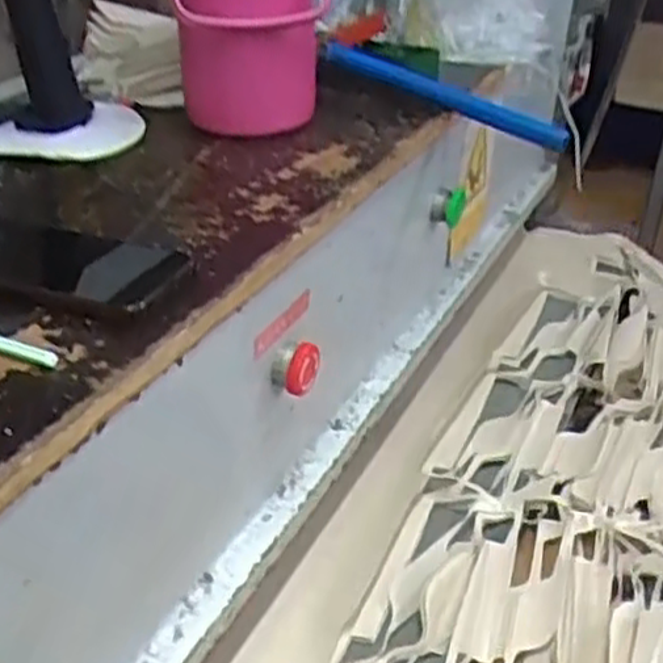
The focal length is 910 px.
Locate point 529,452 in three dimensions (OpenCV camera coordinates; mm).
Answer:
(195, 119, 905)

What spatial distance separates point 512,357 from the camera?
1044mm

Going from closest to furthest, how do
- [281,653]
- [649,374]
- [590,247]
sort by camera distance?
[281,653] → [649,374] → [590,247]

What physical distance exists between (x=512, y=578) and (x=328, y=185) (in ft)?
1.213

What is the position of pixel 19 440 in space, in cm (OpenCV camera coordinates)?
(-14.7, 5.1, 42.4)

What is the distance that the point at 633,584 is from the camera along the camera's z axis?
770 millimetres

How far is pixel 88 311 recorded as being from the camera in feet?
1.733

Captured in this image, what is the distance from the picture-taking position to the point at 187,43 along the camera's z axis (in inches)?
32.54

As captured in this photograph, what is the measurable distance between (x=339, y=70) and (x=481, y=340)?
1.123ft

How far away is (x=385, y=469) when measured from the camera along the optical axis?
827 mm

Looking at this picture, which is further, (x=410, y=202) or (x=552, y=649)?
(x=410, y=202)

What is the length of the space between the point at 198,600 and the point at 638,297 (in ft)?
2.451

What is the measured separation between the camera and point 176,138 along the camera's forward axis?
0.835 metres

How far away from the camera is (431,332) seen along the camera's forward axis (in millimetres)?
967

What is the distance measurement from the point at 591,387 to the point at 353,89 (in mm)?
415

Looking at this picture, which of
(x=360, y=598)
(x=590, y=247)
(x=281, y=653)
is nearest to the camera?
(x=281, y=653)

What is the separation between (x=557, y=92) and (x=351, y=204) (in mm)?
671

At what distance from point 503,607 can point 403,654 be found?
105 millimetres

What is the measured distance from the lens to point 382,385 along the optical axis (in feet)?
2.848

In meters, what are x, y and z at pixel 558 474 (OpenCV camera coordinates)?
(0.210, 0.133, 0.851)

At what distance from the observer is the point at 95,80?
3.168ft

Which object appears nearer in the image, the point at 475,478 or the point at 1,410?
the point at 1,410

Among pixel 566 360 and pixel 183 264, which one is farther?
pixel 566 360
